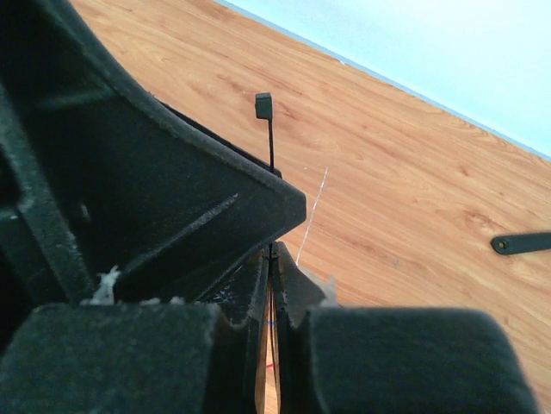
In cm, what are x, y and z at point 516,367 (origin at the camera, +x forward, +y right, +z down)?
(3.1, 2.2, 1.5)

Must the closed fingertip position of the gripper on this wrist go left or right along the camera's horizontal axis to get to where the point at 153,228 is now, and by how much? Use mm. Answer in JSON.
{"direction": "left", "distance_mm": 25}

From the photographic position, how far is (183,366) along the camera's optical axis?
0.099ft

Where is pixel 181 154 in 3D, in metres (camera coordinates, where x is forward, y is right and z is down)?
(0.085, -0.023, -0.013)

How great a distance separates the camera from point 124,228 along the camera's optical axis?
84 mm

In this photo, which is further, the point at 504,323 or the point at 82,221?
the point at 82,221

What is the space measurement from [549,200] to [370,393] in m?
0.570

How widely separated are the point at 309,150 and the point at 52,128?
39.8cm

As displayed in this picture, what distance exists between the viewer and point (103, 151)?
2.85 inches

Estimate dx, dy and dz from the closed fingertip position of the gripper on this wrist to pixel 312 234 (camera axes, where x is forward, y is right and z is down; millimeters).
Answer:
(250, 53, 15)

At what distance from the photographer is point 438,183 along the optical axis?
0.449m

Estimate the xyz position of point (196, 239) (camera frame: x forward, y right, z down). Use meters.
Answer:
(0.098, -0.022, 0.010)

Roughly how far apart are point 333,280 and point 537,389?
360mm

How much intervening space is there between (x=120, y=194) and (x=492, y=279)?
0.452 m

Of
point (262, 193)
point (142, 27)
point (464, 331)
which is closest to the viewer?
point (464, 331)

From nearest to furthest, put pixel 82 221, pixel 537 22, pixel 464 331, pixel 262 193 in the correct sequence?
pixel 464 331 → pixel 82 221 → pixel 262 193 → pixel 537 22

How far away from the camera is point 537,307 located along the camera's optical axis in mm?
394

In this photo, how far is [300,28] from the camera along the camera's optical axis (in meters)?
0.543

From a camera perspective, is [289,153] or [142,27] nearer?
[289,153]

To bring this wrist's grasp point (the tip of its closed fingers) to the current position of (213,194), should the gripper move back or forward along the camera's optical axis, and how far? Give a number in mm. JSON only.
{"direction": "back", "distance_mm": 51}

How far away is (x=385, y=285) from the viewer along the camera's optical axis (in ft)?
1.259

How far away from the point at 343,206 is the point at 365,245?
0.180 feet

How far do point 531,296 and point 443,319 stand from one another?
479 millimetres

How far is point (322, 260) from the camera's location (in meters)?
0.388

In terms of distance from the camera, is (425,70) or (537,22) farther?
(425,70)

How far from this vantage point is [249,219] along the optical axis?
0.365ft

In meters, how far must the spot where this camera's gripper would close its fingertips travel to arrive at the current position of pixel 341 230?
0.272
